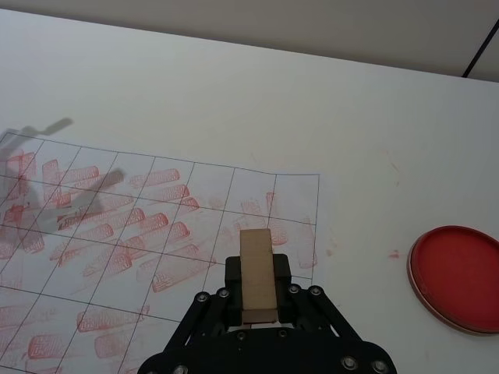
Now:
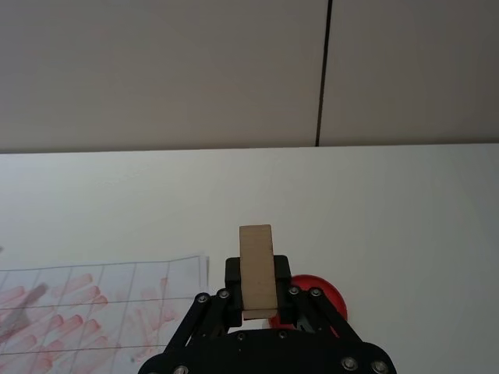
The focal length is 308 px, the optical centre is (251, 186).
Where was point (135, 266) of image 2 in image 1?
[233, 172]
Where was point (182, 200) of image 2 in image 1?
[292, 106]
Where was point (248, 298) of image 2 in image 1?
moved
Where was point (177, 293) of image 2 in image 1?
[287, 214]
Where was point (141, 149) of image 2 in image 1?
[235, 43]
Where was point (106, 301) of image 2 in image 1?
[197, 205]
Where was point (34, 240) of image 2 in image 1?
[111, 118]
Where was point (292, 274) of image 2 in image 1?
[439, 222]
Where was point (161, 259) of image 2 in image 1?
[266, 169]
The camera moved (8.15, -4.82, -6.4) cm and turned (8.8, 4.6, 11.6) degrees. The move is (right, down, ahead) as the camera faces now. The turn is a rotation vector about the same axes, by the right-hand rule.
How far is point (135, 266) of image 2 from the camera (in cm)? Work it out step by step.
In image 1: (233, 172)
Lens distortion: small
Corrected for the turn = (233, 172) rotated by (-8.8, -4.6, -11.6) degrees = (210, 226)
Disparity in x = 210 - 135 = 75 px
Pixels from centre = 210 - 251 = -41 px
Depth = (focal length * move right - pixels from centre * move ahead) / disparity = (308 * 8.15 - (-41) * (-6.4)) / 75 = (2510.2 - 262.4) / 75 = 2247.8 / 75 = 30.0 cm
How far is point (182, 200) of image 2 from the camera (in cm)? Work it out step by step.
In image 1: (292, 106)
Lens distortion: small
Corrected for the turn = (292, 106) rotated by (-8.8, -4.6, -11.6) degrees = (255, 151)
Disparity in x = 255 - 182 = 73 px
Pixels from centre = 255 - 251 = 4 px
Depth = (focal length * move right - pixels from centre * move ahead) / disparity = (308 * 8.15 - 4 * (-6.4)) / 73 = (2510.2 - (-25.6)) / 73 = 2535.8 / 73 = 34.7 cm
